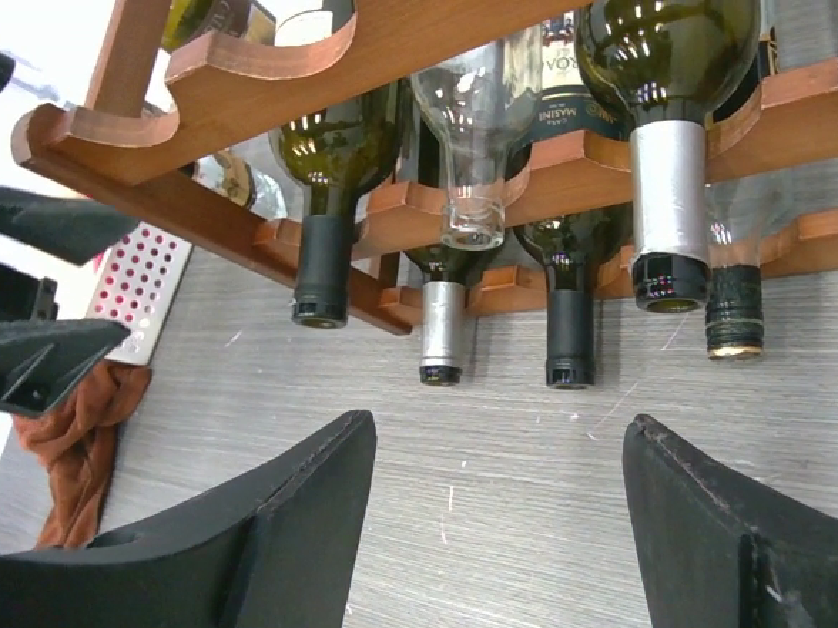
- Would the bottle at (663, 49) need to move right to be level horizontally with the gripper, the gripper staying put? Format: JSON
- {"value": false}
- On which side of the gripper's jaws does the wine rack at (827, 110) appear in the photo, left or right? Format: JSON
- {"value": "right"}
